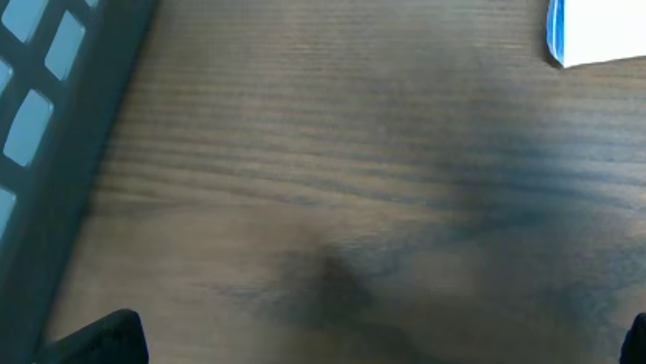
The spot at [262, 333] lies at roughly 0.189 m from the camera.
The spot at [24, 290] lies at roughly 0.192 m from the camera.
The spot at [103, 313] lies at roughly 0.209 m from the camera.
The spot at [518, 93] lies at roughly 0.201 m from the camera.
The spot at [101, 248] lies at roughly 0.220 m from the camera.
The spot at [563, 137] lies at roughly 0.189 m from the camera.
